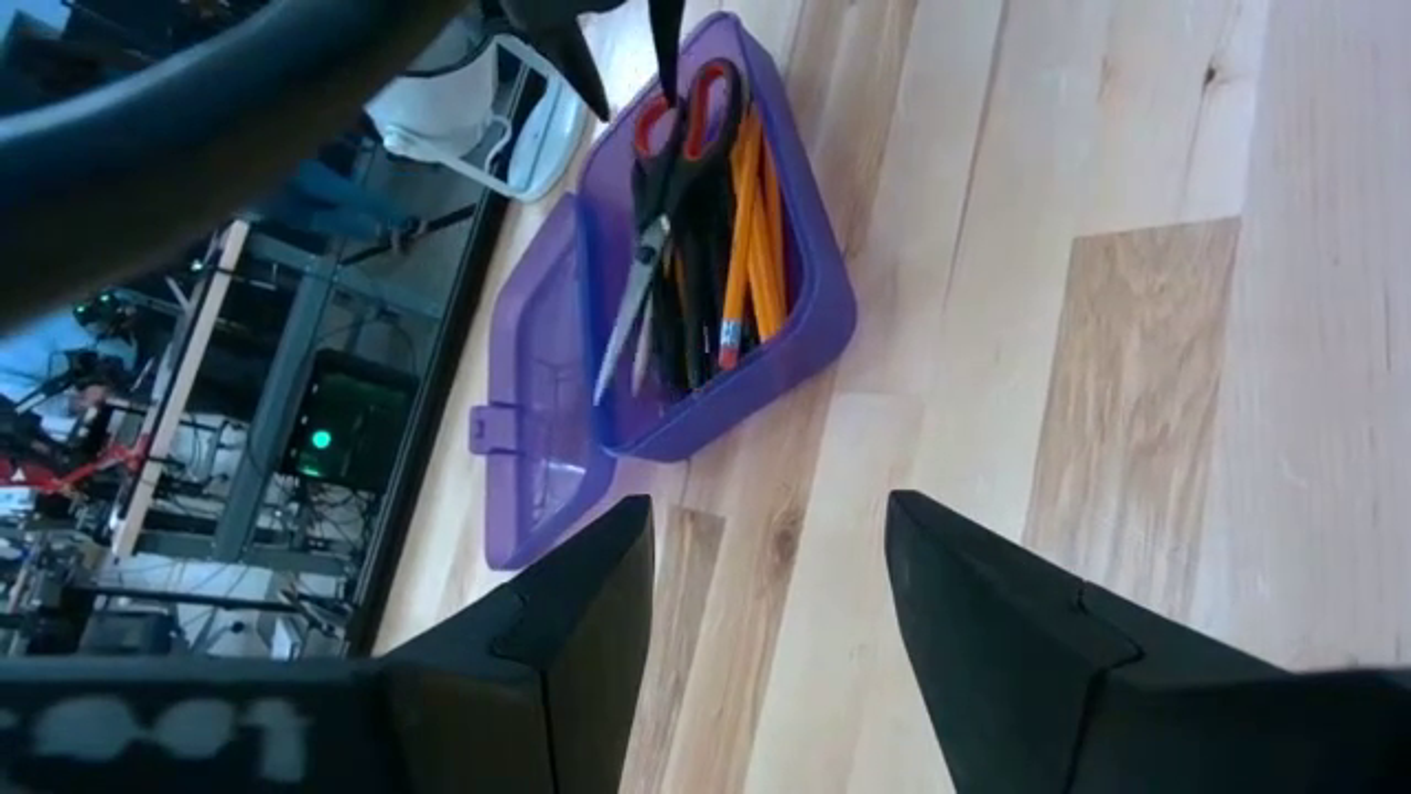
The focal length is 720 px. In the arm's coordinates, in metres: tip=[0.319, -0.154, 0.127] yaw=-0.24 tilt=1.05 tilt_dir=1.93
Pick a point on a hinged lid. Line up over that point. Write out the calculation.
Hinged lid: at (541, 398)
Spot straight below the gripper: (1100, 627)
Offset right in the image ≈ -0.316 m
Offset up in the image ≈ 0.182 m
Image right, in the arm's axes = (cos(yaw), sin(yaw)) = (cos(-0.24), sin(-0.24)) = (0.971, -0.238)
Image up, in the arm's axes = (-sin(yaw), cos(yaw)) = (0.238, 0.971)
Move = offset right × image right + offset up × image up = -0.316 × (0.971, -0.238) + 0.182 × (0.238, 0.971) = (-0.264, 0.252) m
Goal = tip + move = (0.319, -0.154) + (-0.264, 0.252) = (0.055, 0.098) m
Distance to move = √((-0.264)² + 0.252²) = 0.365 m
Lined up to begin with (within 0.02 m)? 0.365 ≥ 0.02, so no
